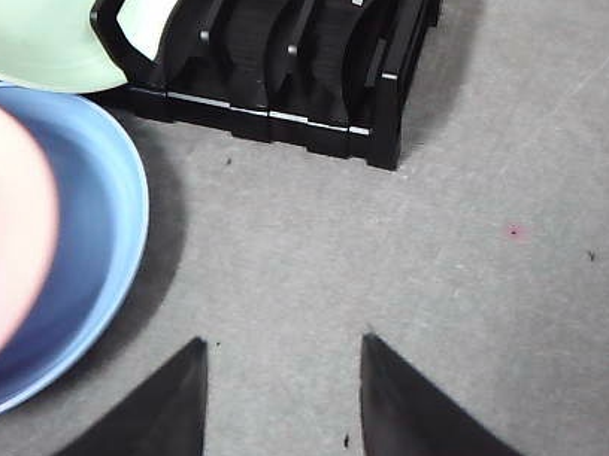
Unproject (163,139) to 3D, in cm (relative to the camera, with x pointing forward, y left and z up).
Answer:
(39.2, 8.3, 5.2)

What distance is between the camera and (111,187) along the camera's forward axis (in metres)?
0.366

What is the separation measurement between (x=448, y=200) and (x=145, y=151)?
0.572 feet

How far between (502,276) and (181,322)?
0.527 feet

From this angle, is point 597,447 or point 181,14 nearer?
point 597,447

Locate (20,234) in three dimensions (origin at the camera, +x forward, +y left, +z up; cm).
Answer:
(32.7, 14.0, -0.3)

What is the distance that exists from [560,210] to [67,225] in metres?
0.259

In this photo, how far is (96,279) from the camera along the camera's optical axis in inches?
13.68

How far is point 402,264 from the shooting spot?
1.126 ft

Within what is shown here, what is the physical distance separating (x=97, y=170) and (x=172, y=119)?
0.178ft

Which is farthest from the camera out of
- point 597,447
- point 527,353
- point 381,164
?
point 381,164

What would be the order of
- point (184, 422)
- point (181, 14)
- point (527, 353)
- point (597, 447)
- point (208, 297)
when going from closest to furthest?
point (184, 422) < point (597, 447) < point (527, 353) < point (208, 297) < point (181, 14)

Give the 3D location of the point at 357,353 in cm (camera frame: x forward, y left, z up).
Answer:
(32.4, -2.5, -6.0)

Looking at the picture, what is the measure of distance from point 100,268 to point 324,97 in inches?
5.90

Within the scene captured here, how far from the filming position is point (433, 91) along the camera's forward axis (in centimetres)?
38.9

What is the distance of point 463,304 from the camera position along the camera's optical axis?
331mm

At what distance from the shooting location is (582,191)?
0.352 meters

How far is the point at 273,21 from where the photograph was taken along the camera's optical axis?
1.248ft

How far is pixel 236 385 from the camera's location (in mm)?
323

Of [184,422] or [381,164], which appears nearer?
[184,422]

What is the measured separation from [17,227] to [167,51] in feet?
0.434

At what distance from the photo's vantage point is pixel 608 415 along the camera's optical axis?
11.93 inches

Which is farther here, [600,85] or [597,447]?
[600,85]
